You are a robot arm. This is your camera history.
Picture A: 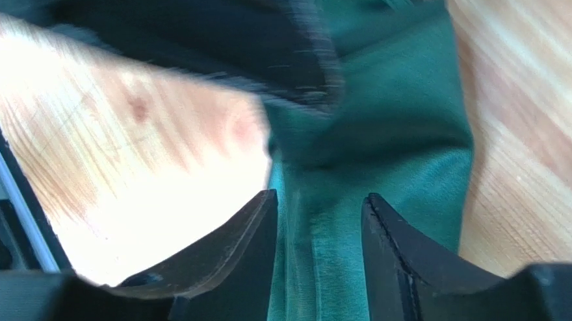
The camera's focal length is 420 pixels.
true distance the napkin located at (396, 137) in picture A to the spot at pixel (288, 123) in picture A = 5.1 cm.
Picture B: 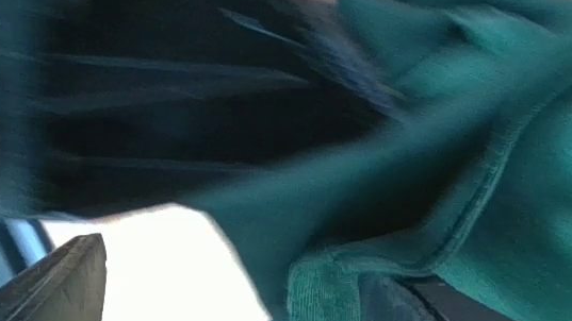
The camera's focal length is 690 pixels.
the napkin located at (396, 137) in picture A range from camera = 17.9 cm.
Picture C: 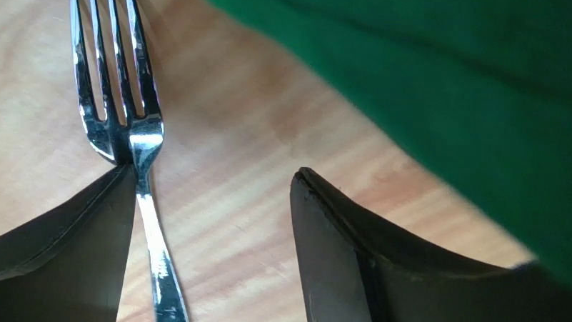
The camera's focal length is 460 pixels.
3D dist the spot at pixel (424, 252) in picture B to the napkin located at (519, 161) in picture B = 2.8 cm.
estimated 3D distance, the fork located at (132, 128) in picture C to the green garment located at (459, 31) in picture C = 10.3 cm.
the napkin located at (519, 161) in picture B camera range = 15.1 cm.
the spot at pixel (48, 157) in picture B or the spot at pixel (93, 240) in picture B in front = The spot at pixel (48, 157) in picture B.
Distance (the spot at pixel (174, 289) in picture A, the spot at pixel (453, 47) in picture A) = 14.9 cm.
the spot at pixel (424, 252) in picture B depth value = 15.6 cm.
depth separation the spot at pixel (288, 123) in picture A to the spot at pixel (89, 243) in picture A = 8.7 cm.
